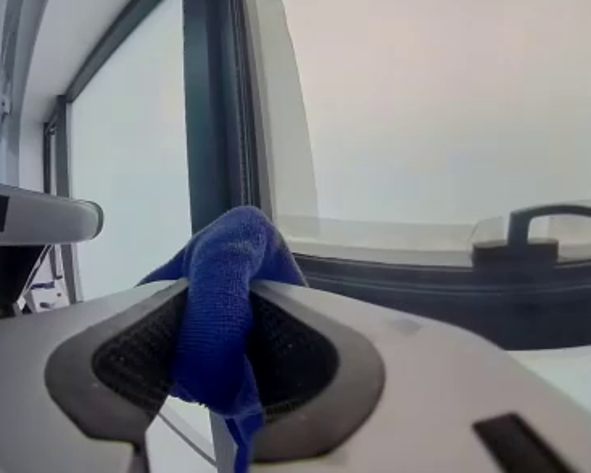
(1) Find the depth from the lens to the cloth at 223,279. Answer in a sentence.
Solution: The distance from the camera to the cloth at 223,279 is 96 millimeters.
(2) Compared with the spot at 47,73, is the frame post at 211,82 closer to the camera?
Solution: yes
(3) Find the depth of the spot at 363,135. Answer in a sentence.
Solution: The estimated depth of the spot at 363,135 from the camera is 374 millimeters.
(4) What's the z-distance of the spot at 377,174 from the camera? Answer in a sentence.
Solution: The photo places the spot at 377,174 at a depth of 381 millimeters.
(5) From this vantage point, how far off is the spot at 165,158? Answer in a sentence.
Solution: From the viewpoint of this photo, the spot at 165,158 is 606 millimeters away.
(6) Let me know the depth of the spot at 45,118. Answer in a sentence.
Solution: From the viewpoint of this photo, the spot at 45,118 is 1275 millimeters away.
